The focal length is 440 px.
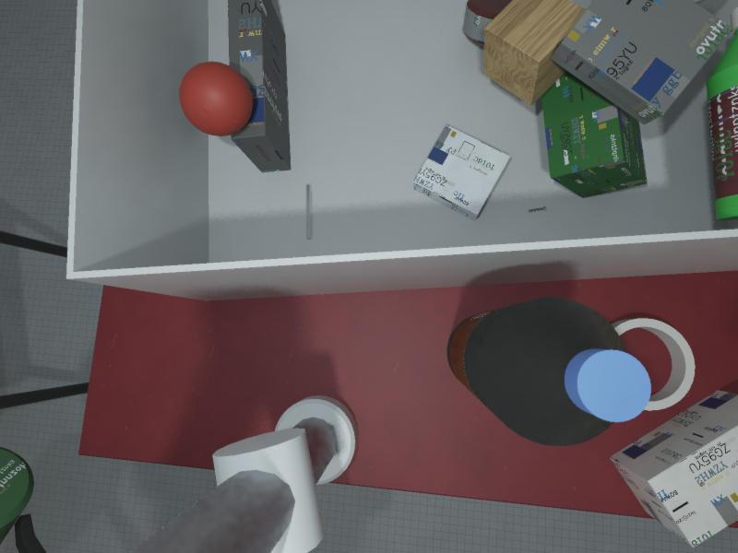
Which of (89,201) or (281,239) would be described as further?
(281,239)

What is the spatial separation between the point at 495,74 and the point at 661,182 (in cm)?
23.7

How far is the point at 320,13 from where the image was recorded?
0.56m

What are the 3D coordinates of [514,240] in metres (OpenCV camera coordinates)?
(0.166, -0.042, 0.506)

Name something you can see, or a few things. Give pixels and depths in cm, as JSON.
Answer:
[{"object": "box", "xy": [460, 172], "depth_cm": 49.4}, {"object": "bottle", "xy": [549, 370], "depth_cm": 22.0}]

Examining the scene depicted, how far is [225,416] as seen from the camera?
513 mm

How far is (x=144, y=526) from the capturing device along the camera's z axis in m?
1.26

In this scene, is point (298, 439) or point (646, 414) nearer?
point (298, 439)

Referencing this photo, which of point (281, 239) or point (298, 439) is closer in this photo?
point (298, 439)

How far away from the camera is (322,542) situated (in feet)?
3.98

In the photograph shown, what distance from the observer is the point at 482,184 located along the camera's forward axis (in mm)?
490

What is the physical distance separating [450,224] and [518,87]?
0.16 metres

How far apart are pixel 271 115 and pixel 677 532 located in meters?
0.56

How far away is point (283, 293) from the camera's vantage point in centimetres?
49.1

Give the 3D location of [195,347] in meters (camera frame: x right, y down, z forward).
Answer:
(-0.206, 0.084, 0.526)

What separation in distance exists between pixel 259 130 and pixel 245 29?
112mm

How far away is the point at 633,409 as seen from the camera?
187 millimetres

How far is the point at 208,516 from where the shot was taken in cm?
22.1
